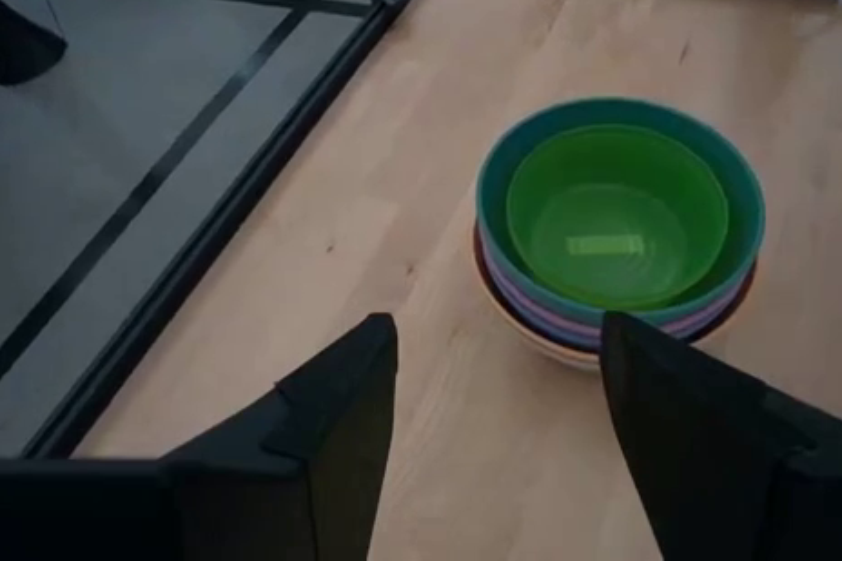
Side offset from my fingertips to the lime green bowl at (x=616, y=218)?
Options: left 0.091 m | right 0.091 m
=> right 0.091 m
Would moving the gripper 0.15 m in its pointing direction leave it still before the lime green bowl at (x=616, y=218)?
Options: Yes | No
=> Yes
